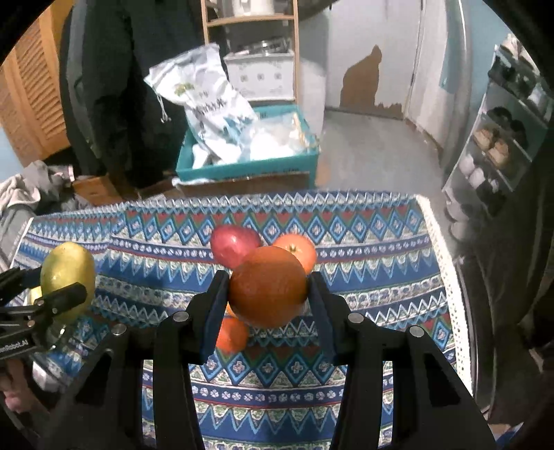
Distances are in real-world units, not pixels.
Straight-line distance, the point at (283, 123) to the point at (224, 389): 517 millimeters.
Looking through the camera, the point at (179, 344) is about 63 millimeters away.
Of the pair the point at (380, 90) and the point at (283, 123), the one farther out is the point at (380, 90).
Measured point to point, the point at (437, 195) and the point at (176, 148) are 1219 millimeters apart.
When the point at (226, 148) and the point at (176, 148) are compared by distance to the camera, the closer is the point at (226, 148).
The actual distance between the point at (226, 148) and the point at (380, 90) is close to 1417 millimeters.
